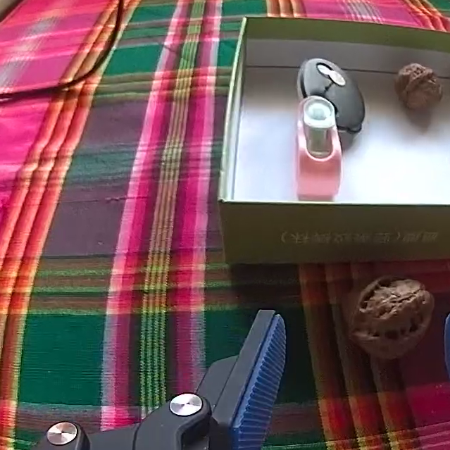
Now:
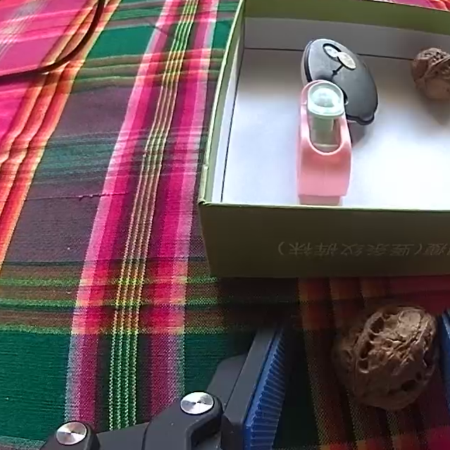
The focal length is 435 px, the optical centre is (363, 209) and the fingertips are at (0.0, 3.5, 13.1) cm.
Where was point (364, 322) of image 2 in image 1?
[353, 295]
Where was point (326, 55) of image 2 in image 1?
[319, 74]
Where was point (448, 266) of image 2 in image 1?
[425, 252]
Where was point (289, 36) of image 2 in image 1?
[287, 55]
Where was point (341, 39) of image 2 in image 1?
[332, 58]
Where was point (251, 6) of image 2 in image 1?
[251, 29]
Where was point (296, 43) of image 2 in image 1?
[293, 61]
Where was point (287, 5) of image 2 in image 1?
[284, 28]
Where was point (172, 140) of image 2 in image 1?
[187, 150]
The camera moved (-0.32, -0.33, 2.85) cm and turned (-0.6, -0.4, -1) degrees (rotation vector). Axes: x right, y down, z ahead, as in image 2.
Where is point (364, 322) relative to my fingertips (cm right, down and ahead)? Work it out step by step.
Match in image 1: (353, 295)
Lens distortion: small
With the camera's turn undone = (353, 295) rotated by (0.6, 0.4, 1) degrees = (355, 290)
Parallax in y = 290 - 322 = -32 px
Pixels from centre = 290 - 209 = 81 px
Depth = (focal length * move down - pixels from centre * move ahead) / parallax = (435 * (-0.33) - 81 * 2.85) / (-32) = (-143.55 - 230.85) / (-32) = -374.4 / (-32) = 11.7 cm
Right of the camera = (x - centre x) * depth / focal length = (364 - 363) * 11.7 / 435 = 0.0 cm
Down from the camera = (y - centre y) * depth / focal length = (322 - 209) * 11.7 / 435 = 3.0 cm
From the fingertips = (right, down, depth) - fingertips = (0.0, 3.0, 11.7) - (0.0, 3.5, 13.1) = (0.0, -0.5, -1.4) cm
If I closed now, would that point be between the fingertips? yes
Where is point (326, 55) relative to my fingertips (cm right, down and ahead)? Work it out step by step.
Match in image 1: (319, 74)
Lens distortion: too large to triangulate
Depth ~ 18.8 cm
Right of the camera ~ -1.7 cm
Down from the camera ~ -7.0 cm
From the fingertips = (right, down, depth) - fingertips = (-1.7, -7.0, 18.8) - (0.0, 3.5, 13.1) = (-1.7, -10.5, 5.7) cm
If I closed now, would that point be between the fingertips? no
